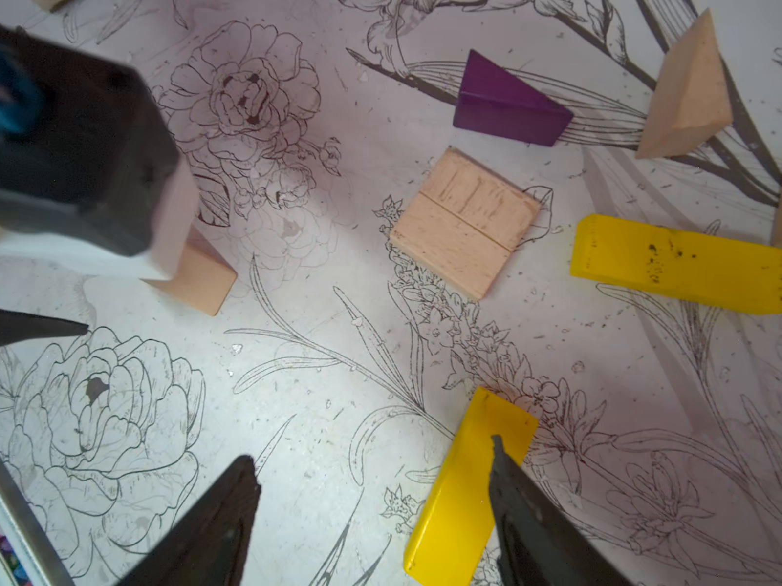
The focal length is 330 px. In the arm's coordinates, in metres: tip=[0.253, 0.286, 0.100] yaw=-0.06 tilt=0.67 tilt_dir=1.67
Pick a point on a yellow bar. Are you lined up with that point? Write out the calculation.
Yellow bar: pixel (696, 267)
Spot straight below the gripper: (392, 418)
Error right in the picture ~ 0.152 m
Error up in the picture ~ 0.073 m
Picture right, in the arm's axes = (cos(yaw), sin(yaw)) = (cos(-0.06), sin(-0.06)) = (0.998, -0.060)
Picture up, in the arm's axes = (-sin(yaw), cos(yaw)) = (0.060, 0.998)
Move = error right * picture right + error up * picture up = 0.152 * (0.998, -0.060) + 0.073 * (0.060, 0.998) = (0.156, 0.064) m
New position = tip + move = (0.253, 0.286) + (0.156, 0.064) = (0.409, 0.350) m
Length of the move = sqrt(0.156**2 + 0.064**2) = 0.169 m
Lined up (within 0.02 m)? 0.169 >= 0.02, so no
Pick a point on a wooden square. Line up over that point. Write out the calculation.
Wooden square: pixel (462, 226)
Spot straight below the gripper: (392, 418)
Error right in the picture ~ 0.038 m
Error up in the picture ~ 0.096 m
Picture right, in the arm's axes = (cos(yaw), sin(yaw)) = (cos(-0.06), sin(-0.06)) = (0.998, -0.060)
Picture up, in the arm's axes = (-sin(yaw), cos(yaw)) = (0.060, 0.998)
Move = error right * picture right + error up * picture up = 0.038 * (0.998, -0.060) + 0.096 * (0.060, 0.998) = (0.044, 0.094) m
New position = tip + move = (0.253, 0.286) + (0.044, 0.094) = (0.297, 0.380) m
Length of the move = sqrt(0.044**2 + 0.094**2) = 0.104 m
Lined up to begin with (within 0.02 m)? 0.104 >= 0.02, so no
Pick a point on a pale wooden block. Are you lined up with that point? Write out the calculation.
Pale wooden block: pixel (689, 106)
Spot straight below the gripper: (392, 418)
Error right in the picture ~ 0.146 m
Error up in the picture ~ 0.143 m
Picture right, in the arm's axes = (cos(yaw), sin(yaw)) = (cos(-0.06), sin(-0.06)) = (0.998, -0.060)
Picture up, in the arm's axes = (-sin(yaw), cos(yaw)) = (0.060, 0.998)
Move = error right * picture right + error up * picture up = 0.146 * (0.998, -0.060) + 0.143 * (0.060, 0.998) = (0.154, 0.134) m
New position = tip + move = (0.253, 0.286) + (0.154, 0.134) = (0.407, 0.420) m
Length of the move = sqrt(0.154**2 + 0.134**2) = 0.204 m
Lined up (within 0.02 m)? 0.204 >= 0.02, so no
